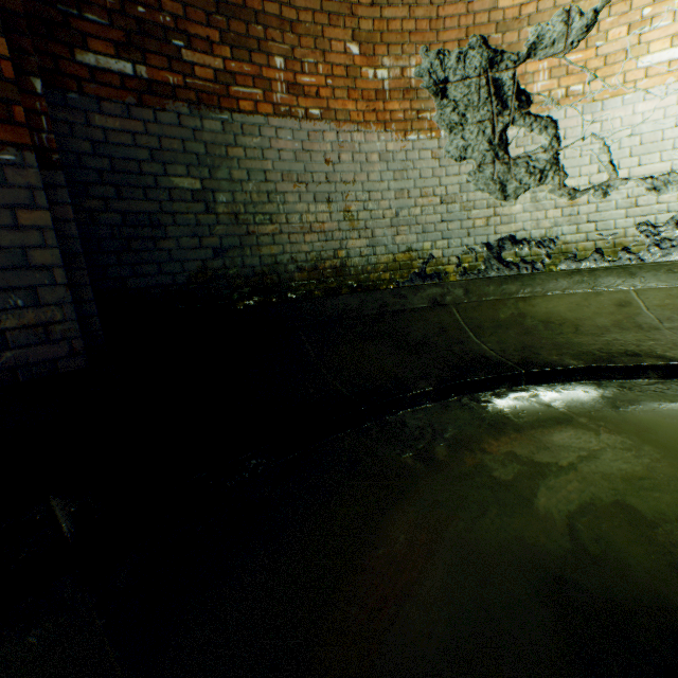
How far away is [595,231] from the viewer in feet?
11.4

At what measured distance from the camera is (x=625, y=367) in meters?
2.35

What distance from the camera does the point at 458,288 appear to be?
373 centimetres

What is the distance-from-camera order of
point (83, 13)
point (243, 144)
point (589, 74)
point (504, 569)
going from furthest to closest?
point (589, 74)
point (243, 144)
point (83, 13)
point (504, 569)

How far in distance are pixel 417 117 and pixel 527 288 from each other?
6.96 ft

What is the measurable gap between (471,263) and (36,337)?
3.74 meters

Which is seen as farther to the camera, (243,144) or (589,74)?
(589,74)

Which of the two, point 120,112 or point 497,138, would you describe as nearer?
point 120,112

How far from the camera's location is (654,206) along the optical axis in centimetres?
326

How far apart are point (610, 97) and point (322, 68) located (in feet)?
8.94

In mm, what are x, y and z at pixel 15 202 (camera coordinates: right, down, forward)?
(-1529, -643, 1602)

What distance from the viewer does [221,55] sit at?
2.75 metres

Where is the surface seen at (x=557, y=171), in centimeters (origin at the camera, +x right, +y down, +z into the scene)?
(223, -172, 346)

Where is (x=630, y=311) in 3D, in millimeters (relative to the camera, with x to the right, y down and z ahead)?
(2680, -248, 3113)

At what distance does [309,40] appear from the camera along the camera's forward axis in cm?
304

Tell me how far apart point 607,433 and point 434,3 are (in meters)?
3.93

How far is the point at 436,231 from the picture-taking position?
372 cm

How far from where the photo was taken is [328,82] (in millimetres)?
3178

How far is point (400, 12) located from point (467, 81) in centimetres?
88

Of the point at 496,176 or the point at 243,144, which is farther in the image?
the point at 496,176

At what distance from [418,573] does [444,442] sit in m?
0.84

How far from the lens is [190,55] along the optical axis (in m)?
2.62

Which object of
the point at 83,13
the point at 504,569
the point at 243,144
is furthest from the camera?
the point at 243,144
